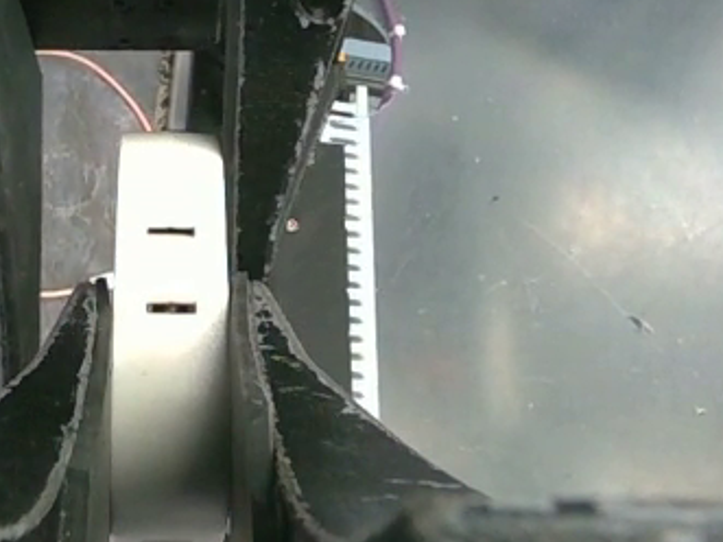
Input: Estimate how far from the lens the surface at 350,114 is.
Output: approximately 24.1 in
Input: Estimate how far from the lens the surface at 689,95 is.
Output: approximately 28.5 in
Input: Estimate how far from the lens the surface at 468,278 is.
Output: approximately 23.4 in
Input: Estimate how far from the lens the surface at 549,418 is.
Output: approximately 22.7 in
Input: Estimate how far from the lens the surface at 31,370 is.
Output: approximately 3.8 in
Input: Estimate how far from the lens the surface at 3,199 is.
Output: approximately 5.7 in
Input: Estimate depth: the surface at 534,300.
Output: approximately 23.9 in
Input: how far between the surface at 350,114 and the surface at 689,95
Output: approximately 10.5 in
